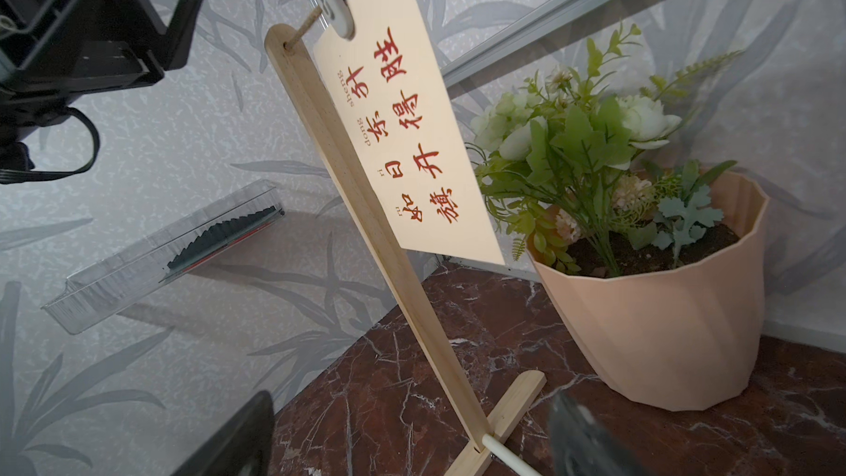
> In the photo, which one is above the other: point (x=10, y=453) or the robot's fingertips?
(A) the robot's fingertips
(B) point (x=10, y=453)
A
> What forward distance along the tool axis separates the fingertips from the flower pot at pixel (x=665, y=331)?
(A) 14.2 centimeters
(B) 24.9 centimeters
A
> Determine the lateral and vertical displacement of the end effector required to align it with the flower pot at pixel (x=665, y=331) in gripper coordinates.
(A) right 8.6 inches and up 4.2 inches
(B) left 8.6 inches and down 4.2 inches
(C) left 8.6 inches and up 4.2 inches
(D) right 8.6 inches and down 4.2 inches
D
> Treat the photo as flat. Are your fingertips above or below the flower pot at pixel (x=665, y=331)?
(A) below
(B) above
A
